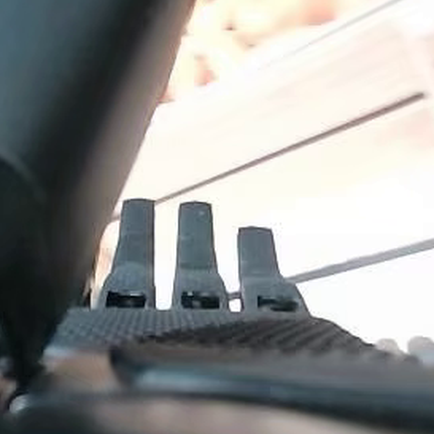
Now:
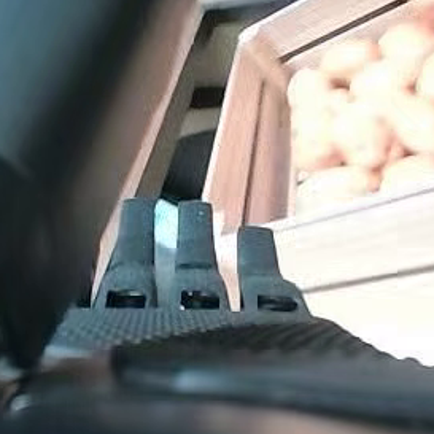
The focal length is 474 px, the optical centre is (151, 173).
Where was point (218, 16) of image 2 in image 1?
out of view
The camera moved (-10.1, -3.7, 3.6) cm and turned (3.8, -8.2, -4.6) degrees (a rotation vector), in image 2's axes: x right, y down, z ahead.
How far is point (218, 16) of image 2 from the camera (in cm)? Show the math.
Same point in image 1: out of view, so can't triangulate
Depth by eye ≈ 72.0 cm
